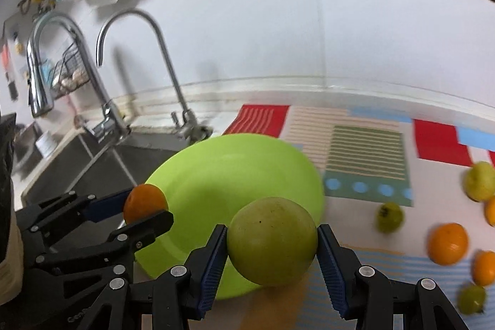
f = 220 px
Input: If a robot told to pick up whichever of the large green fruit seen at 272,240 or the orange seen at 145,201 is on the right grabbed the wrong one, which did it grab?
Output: the orange
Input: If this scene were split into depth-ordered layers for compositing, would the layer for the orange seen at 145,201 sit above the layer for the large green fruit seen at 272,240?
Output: no
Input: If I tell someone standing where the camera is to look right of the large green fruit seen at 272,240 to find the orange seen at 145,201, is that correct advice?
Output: no
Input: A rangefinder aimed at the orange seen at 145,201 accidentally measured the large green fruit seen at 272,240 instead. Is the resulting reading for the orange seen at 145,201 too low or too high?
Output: too low
